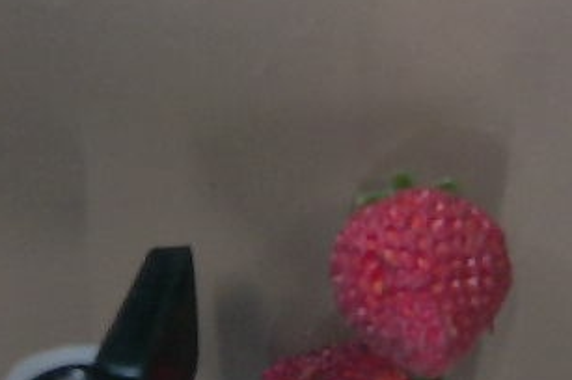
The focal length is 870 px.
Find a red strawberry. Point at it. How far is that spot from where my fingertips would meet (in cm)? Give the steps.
Where the fingertips would meet: pixel (415, 286), depth ≈ 15.9 cm
Red strawberry: pixel (418, 263), depth ≈ 14.3 cm
Forward = object depth − fingertip depth = 14.3 − 15.9 = -1.6 cm
Right of the fingertips ≈ -0.1 cm
Down from the fingertips ≈ -0.8 cm
Distance = √(forward² + right² + down²) = √((-1.6)² + (-0.1)² + (-0.8)²) = 1.8 cm
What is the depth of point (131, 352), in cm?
11.5
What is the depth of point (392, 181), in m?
0.162
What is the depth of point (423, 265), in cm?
14.3
